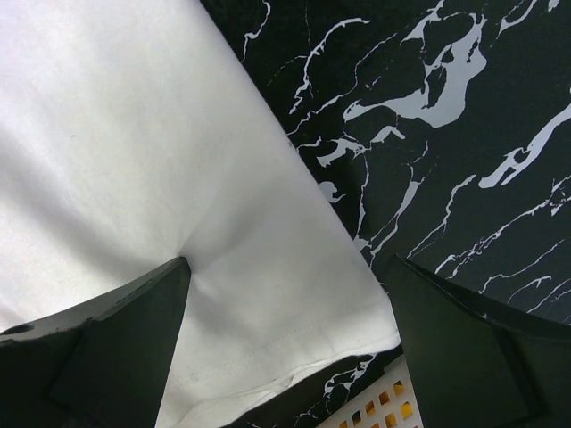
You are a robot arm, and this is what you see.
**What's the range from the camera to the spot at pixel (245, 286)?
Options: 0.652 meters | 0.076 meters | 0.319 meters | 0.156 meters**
0.156 meters

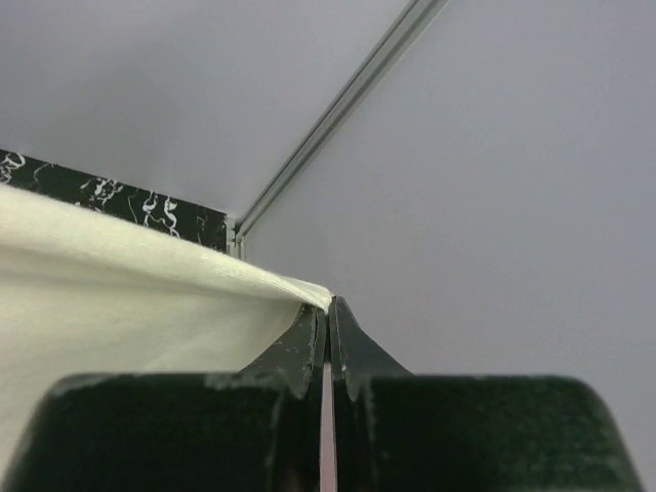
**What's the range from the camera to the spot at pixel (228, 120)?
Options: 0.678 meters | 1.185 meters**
0.678 meters

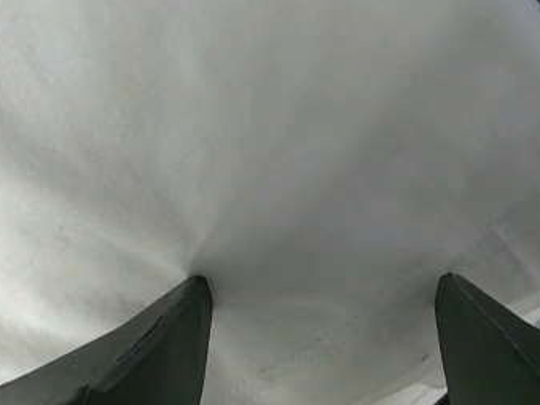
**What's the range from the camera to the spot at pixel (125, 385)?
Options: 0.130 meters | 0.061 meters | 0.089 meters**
0.089 meters

